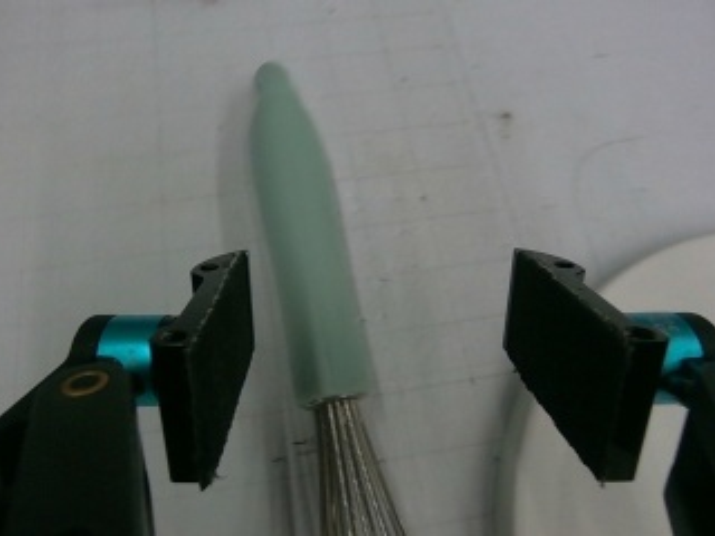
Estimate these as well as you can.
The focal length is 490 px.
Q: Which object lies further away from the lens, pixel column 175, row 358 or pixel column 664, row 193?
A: Pixel column 664, row 193.
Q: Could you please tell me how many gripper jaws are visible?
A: Two gripper jaws.
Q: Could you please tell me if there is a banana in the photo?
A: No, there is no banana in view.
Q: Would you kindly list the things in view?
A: There is a whisk with a pale green handle, a round white object, and a black gripper with teal parts over a white surface with faint grid lines.
